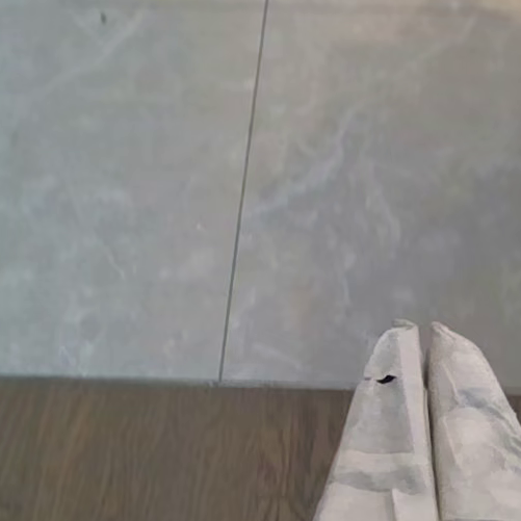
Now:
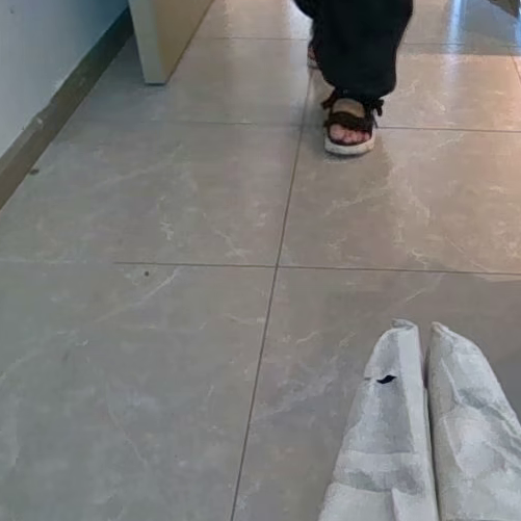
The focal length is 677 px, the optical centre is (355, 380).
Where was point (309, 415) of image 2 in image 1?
[310, 211]
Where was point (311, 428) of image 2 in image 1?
[312, 229]
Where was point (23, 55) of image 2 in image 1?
out of view
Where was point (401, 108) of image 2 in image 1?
out of view
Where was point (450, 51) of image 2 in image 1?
out of view
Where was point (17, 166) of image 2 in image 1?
out of view
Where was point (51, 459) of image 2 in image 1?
[14, 268]
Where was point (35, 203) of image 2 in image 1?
out of view
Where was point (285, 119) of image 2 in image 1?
out of view
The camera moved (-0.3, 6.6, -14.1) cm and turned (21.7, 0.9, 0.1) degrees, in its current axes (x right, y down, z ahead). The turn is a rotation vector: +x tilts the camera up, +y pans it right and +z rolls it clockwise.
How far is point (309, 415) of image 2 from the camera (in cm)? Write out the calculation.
Match in image 1: (310, 211)
Lens distortion: small
Without the rotation = (310, 211) rotated by (-21.7, -0.9, -0.1) degrees = (300, 471)
Shift in y = 471 - 415 = 56 px
Pixels from centre = 471 - 380 = 91 px
Depth = (focal length * move down - pixels from centre * move ahead) / shift = (677 * 6.6 - 91 * (-14.1)) / 56 = (4468.2 - (-1283.1)) / 56 = 5751.3 / 56 = 102.7 cm
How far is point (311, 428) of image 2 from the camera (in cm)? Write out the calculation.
Match in image 1: (312, 229)
Lens distortion: small
Without the rotation = (312, 229) rotated by (-21.7, -0.9, -0.1) degrees = (302, 489)
Shift in y = 489 - 428 = 61 px
Pixels from centre = 489 - 380 = 109 px
Depth = (focal length * move down - pixels from centre * move ahead) / shift = (677 * 6.6 - 109 * (-14.1)) / 61 = (4468.2 - (-1536.9)) / 61 = 6005.1 / 61 = 98.4 cm
